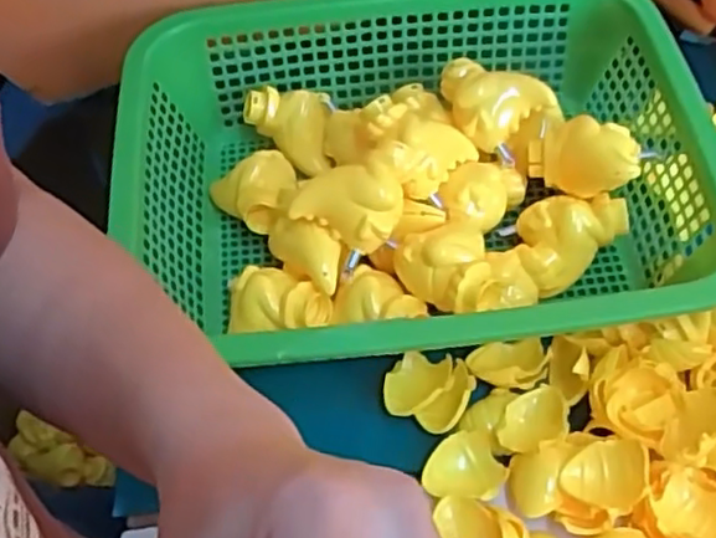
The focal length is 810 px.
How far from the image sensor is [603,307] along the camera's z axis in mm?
413

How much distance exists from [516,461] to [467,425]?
0.035m

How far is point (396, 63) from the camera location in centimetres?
57.6

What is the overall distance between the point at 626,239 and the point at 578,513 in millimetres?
189

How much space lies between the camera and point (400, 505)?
19.2cm

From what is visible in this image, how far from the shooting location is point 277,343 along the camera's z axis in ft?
1.350

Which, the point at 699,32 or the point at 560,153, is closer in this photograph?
the point at 560,153

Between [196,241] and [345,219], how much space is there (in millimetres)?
125

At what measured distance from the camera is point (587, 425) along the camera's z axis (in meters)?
0.453

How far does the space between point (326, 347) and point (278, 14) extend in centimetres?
25.1

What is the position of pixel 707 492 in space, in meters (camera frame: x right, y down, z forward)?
(0.181, 0.115, 0.415)

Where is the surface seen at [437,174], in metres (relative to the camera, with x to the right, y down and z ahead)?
(0.050, -0.059, 0.497)

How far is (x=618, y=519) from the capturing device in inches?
16.24

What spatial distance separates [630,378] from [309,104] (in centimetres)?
27.4

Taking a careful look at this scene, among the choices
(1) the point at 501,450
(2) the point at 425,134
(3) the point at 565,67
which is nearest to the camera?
(1) the point at 501,450

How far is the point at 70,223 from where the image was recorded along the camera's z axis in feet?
1.153

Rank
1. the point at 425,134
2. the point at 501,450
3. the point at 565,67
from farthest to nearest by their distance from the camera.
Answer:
the point at 565,67
the point at 425,134
the point at 501,450

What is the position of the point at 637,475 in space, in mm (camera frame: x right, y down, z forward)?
(139, 102, 401)

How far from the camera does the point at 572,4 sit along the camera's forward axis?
0.545m

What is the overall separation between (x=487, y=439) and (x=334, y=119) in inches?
9.21

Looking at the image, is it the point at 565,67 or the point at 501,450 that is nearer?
the point at 501,450

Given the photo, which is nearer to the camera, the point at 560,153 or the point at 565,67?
the point at 560,153

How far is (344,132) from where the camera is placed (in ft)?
1.776
